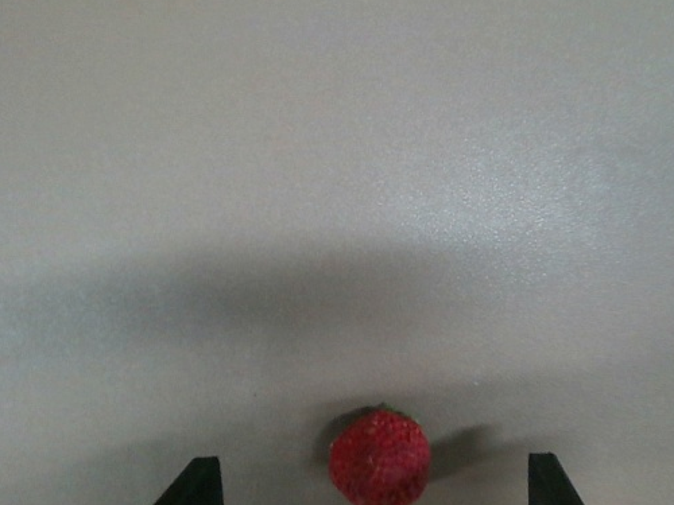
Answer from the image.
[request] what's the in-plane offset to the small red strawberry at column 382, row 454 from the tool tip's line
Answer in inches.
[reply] Right: 0.1 inches / up: 0.2 inches.
